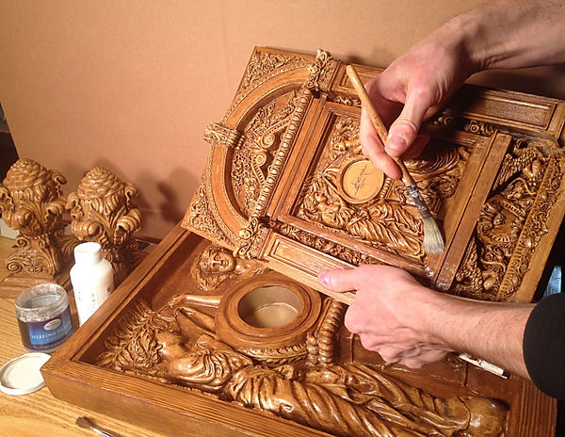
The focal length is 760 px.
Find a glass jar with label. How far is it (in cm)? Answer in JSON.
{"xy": [43, 317], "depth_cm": 92.6}
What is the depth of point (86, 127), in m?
1.204
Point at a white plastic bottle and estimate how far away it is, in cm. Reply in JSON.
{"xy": [90, 279], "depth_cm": 92.6}
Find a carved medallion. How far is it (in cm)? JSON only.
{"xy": [360, 181], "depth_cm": 89.2}
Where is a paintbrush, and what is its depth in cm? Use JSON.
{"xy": [408, 180], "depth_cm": 82.7}
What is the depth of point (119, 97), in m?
1.148
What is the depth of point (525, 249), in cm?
80.6
